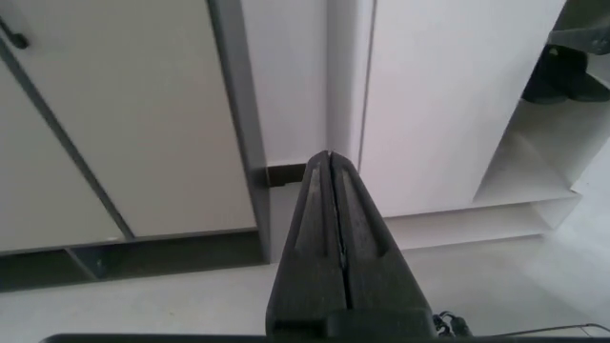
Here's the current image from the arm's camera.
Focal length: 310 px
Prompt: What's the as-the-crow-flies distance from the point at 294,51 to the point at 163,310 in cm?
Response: Approximately 60.3cm.

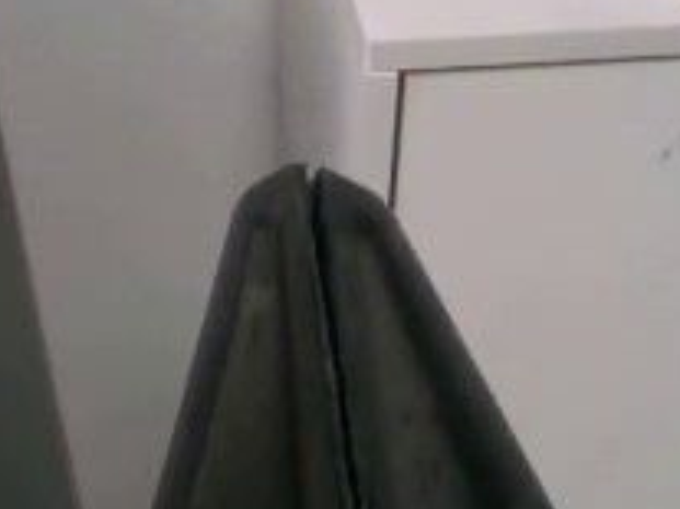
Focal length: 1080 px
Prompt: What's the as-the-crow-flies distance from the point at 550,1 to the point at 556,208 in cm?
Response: Approximately 5.8cm.

